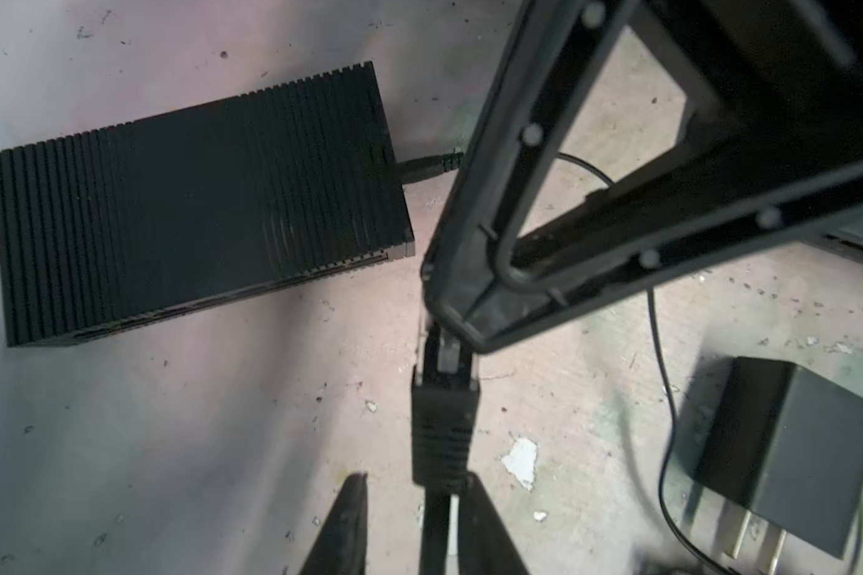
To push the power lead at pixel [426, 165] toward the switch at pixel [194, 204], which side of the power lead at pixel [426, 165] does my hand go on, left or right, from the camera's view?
right
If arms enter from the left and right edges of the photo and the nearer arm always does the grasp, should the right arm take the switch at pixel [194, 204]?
no
